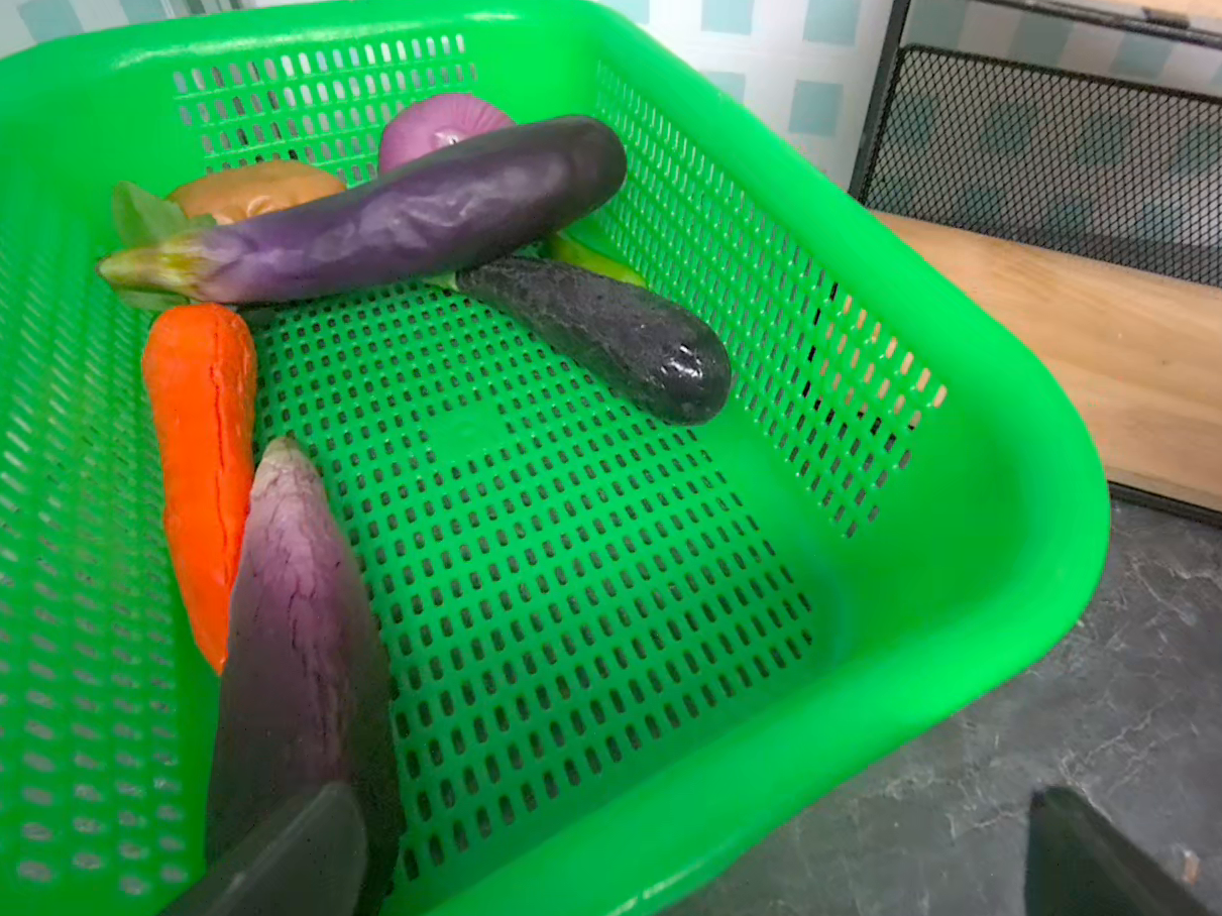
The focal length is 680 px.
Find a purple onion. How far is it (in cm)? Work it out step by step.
Pixel: (439, 129)
Endpoints: (381, 145), (491, 105)
Size in pixels = √((491 - 381)² + (145 - 105)²) = 117 px
Real size ≈ 5.4 cm
Depth = focal length × real size / size in pixels = 680 × 5.4 / 117 = 31.4 cm
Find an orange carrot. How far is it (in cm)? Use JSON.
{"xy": [200, 445], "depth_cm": 23.5}
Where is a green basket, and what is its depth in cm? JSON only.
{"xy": [964, 506], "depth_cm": 18.5}
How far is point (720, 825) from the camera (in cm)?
10.7
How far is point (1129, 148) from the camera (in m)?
0.421
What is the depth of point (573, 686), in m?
0.216
